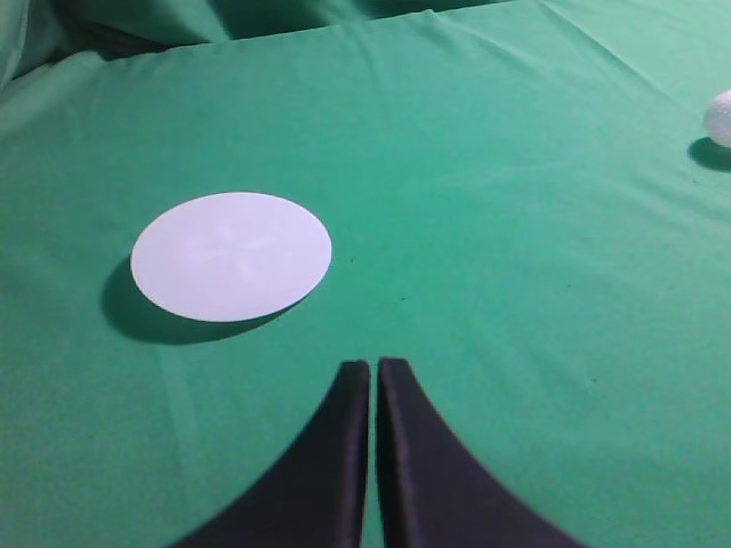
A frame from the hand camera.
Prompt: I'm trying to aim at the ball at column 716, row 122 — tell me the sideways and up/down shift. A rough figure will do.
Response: To line the gripper up with the ball at column 716, row 122, it should move 24 cm to the right and 2 cm up.

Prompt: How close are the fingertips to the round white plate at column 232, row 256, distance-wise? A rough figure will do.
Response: The round white plate is located 24 cm from the end effector's fingertips.

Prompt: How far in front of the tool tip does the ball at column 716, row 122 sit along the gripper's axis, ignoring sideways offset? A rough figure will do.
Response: Measured along the approach axis, the fingertips are short of the ball at column 716, row 122 by 30 cm.

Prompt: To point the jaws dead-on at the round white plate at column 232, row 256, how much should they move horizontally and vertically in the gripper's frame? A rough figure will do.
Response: To line the gripper up with the round white plate at column 232, row 256 in its own frame, it should move 8 cm to the left and 5 cm down.

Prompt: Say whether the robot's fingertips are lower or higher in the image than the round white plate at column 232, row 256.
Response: In the image, the robot's fingertips appear lower than the round white plate at column 232, row 256.

